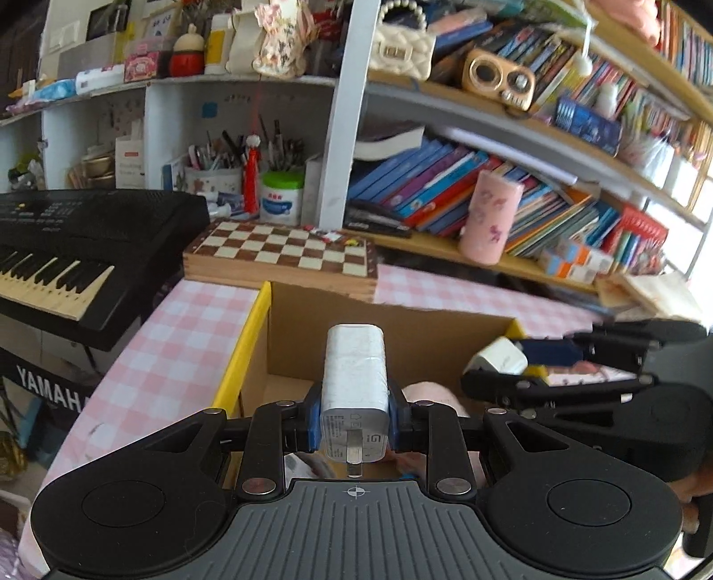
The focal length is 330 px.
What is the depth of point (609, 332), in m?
0.16
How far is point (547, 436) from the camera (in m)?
0.07
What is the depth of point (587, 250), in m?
0.59
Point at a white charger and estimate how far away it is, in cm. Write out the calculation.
Location: (355, 389)
Edge pixels: (321, 400), (387, 400)
Size in the image = 387 - 321 = 66 px
Physical size ≈ 2.3 cm
Distance = focal length × physical size / size in the image = 330 × 2.3 / 66 = 11.5 cm
